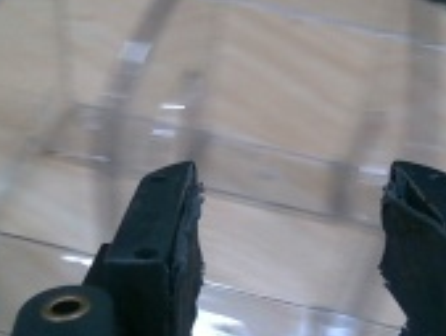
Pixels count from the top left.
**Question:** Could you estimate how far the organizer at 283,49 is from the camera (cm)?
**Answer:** 39.8 centimeters

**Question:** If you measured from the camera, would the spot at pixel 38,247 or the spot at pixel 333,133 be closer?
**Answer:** the spot at pixel 38,247

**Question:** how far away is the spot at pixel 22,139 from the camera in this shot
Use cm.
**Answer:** 30.4 centimeters

